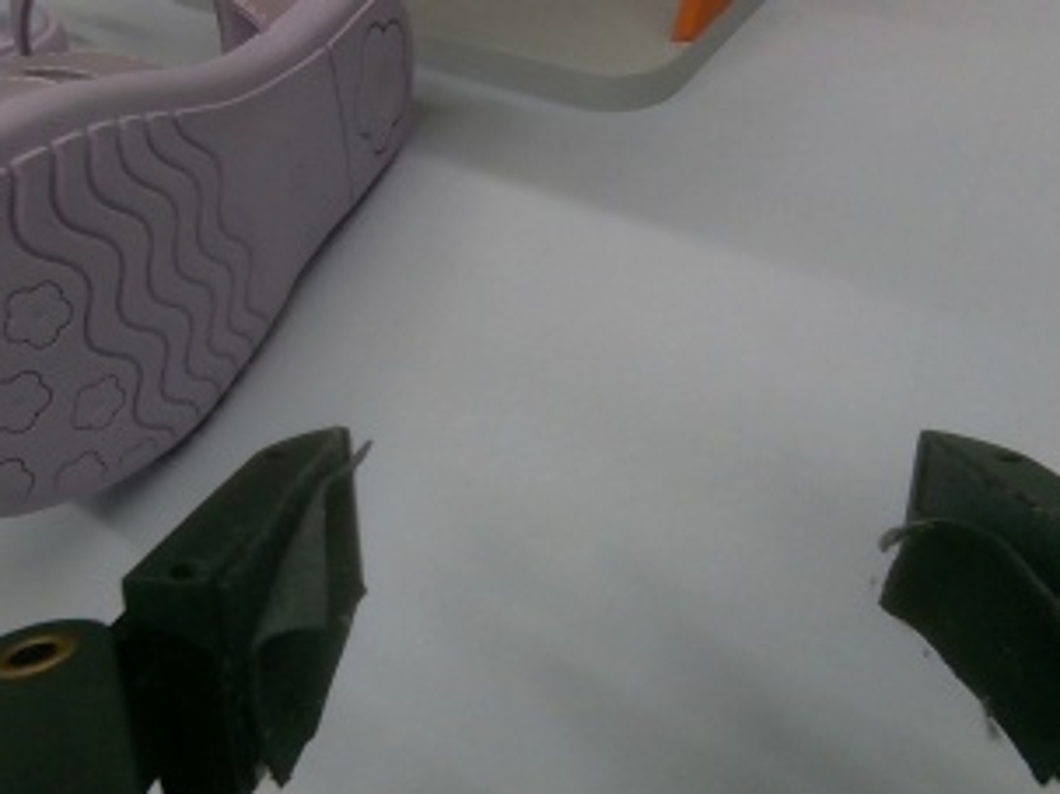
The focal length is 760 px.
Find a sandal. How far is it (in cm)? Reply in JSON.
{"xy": [78, 218], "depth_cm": 13.1}
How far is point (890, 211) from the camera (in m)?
0.21
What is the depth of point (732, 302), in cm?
19.4
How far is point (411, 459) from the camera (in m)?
0.17
